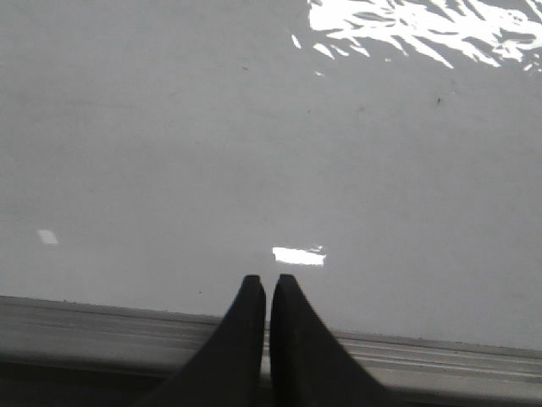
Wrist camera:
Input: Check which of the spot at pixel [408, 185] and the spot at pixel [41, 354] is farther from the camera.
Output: the spot at pixel [408, 185]
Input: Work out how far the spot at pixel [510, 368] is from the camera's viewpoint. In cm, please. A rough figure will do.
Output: 15 centimeters
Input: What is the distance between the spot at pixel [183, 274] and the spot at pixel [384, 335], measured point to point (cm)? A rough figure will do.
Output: 8 centimeters
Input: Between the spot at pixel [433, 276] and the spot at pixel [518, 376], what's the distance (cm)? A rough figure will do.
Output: 5 centimeters
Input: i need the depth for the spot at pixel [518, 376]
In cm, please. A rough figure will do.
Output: 15 centimeters
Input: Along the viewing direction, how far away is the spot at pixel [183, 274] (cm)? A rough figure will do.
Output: 15 centimeters
